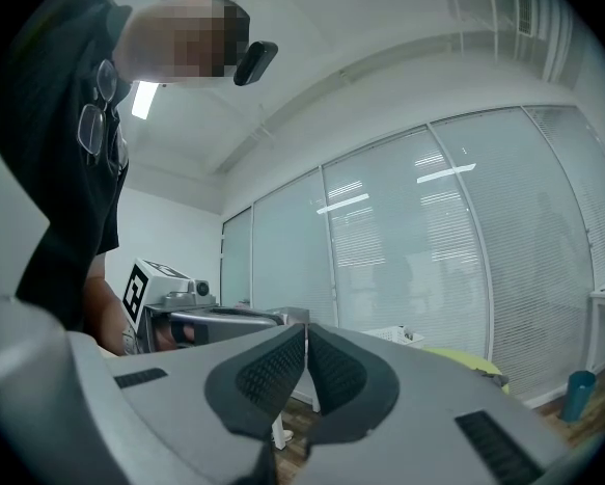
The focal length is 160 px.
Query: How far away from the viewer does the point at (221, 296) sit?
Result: 245 centimetres
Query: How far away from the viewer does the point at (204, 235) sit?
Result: 256 centimetres
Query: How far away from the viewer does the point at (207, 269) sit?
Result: 245 centimetres
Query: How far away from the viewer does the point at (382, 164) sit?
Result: 119 centimetres
